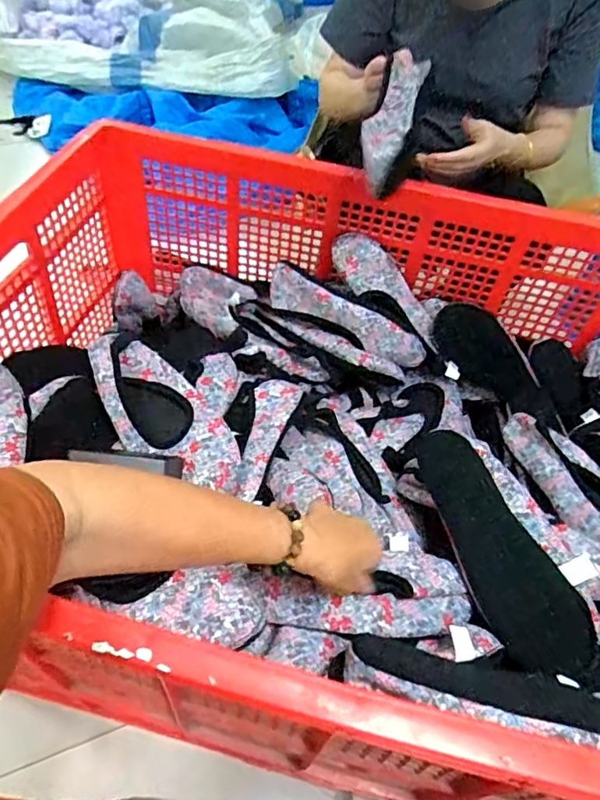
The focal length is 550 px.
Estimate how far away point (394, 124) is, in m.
0.70
